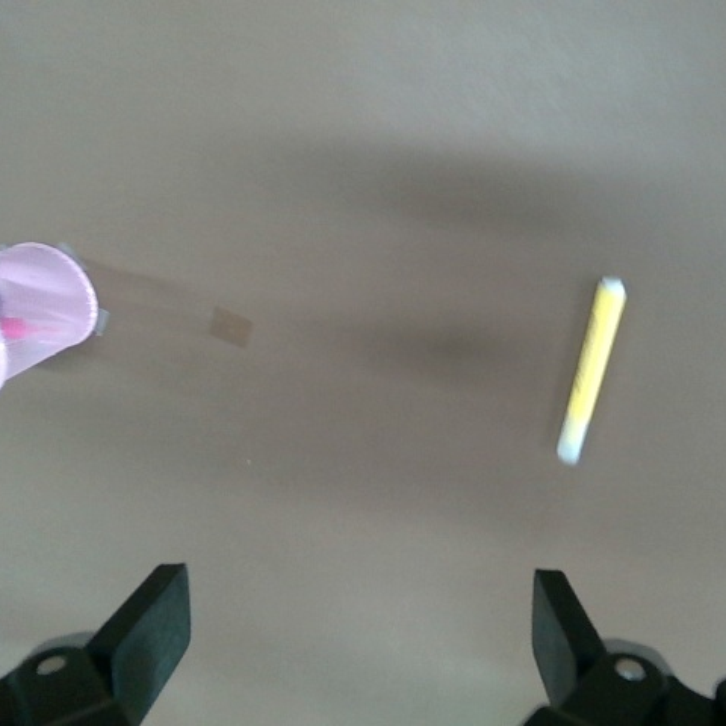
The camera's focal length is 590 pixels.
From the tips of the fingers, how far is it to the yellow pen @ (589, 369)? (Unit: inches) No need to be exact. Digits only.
11

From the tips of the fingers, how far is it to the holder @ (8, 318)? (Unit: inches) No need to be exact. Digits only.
12

